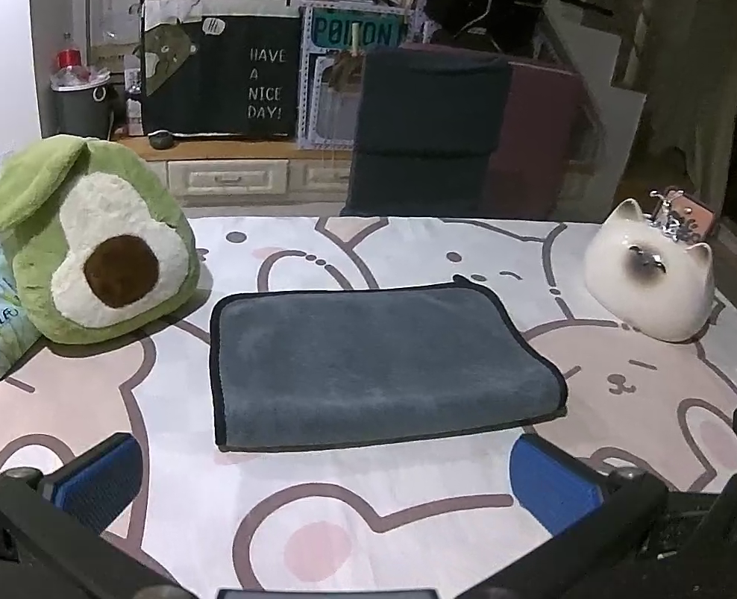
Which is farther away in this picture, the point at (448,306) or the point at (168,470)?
The point at (448,306)
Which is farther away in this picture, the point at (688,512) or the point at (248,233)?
The point at (248,233)
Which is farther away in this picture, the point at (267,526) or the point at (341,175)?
The point at (341,175)
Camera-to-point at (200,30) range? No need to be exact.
186 centimeters
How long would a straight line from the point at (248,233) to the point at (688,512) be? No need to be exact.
61 centimeters
